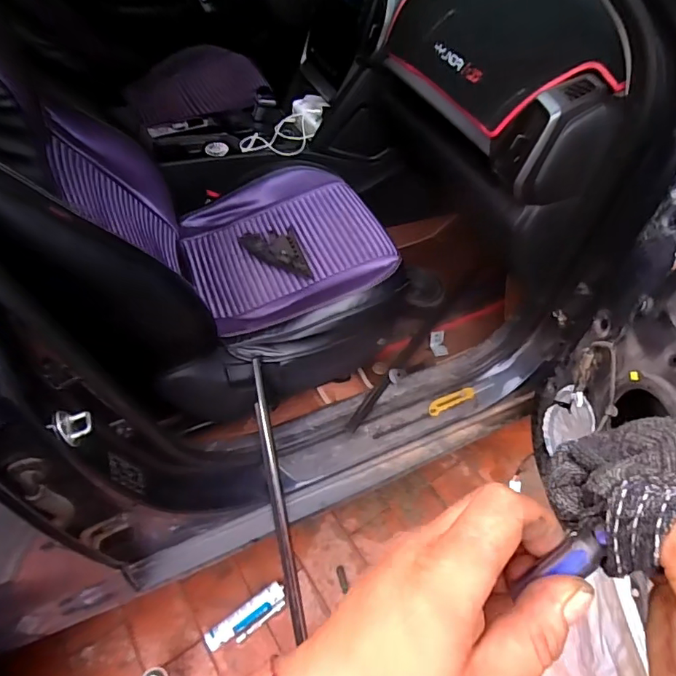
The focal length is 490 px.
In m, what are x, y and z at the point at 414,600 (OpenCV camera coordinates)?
(0.029, 0.100, 0.185)

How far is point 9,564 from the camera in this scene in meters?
1.079

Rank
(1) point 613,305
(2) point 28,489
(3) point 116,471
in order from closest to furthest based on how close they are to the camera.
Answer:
(2) point 28,489 < (3) point 116,471 < (1) point 613,305

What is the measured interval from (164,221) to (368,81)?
0.590 metres

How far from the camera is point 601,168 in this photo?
2.733 feet

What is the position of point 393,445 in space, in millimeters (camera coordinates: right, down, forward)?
(132, 254, 1156)

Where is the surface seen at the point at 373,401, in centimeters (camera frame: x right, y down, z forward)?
(8.4, 14.9, 115.8)

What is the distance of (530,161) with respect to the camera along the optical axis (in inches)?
31.13

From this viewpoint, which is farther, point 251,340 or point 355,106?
point 355,106

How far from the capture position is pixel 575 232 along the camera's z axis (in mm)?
918

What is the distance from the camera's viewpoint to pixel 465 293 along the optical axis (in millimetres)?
1472

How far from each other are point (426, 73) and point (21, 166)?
2.515 feet

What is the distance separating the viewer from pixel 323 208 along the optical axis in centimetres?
118.3

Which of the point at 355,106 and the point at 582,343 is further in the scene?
the point at 355,106

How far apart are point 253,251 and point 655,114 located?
0.803m

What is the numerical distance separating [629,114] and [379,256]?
0.521 m

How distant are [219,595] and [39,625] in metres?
0.508

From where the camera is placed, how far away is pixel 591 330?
2.943 ft

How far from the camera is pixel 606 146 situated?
2.658 ft

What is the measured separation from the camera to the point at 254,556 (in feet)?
4.444

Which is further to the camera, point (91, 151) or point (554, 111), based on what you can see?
point (91, 151)

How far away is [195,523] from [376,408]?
46.8 cm

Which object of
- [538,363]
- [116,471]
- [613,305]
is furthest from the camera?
[538,363]
